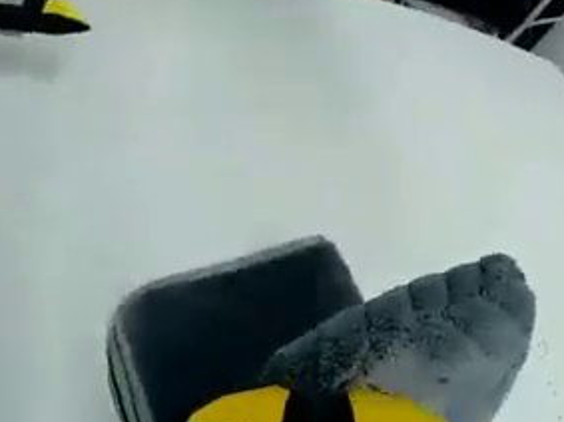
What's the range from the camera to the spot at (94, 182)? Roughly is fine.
12 in
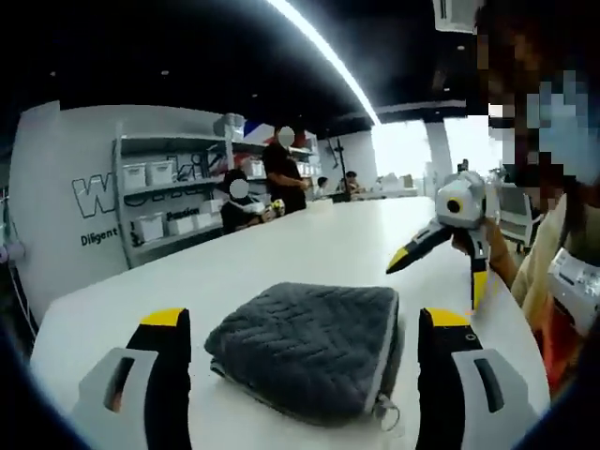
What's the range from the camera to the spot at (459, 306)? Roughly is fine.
9 in
